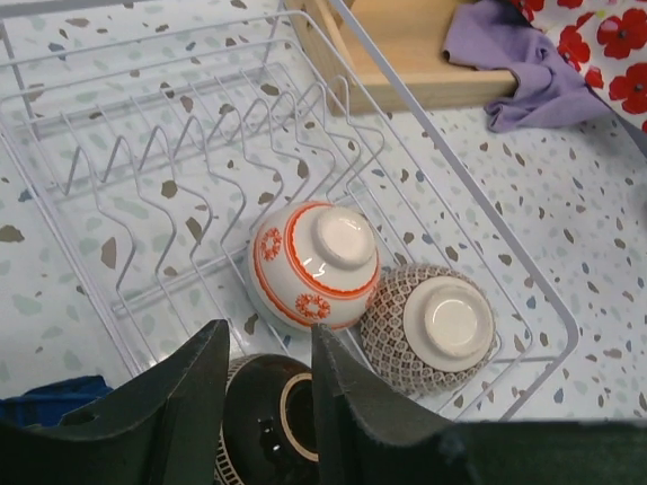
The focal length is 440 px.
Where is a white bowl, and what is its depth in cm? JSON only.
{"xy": [312, 259], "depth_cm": 31.7}
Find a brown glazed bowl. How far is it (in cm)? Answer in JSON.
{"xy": [267, 483], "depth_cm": 25.3}
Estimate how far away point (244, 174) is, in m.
0.431
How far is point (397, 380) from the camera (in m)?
0.362
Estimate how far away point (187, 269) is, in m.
0.375
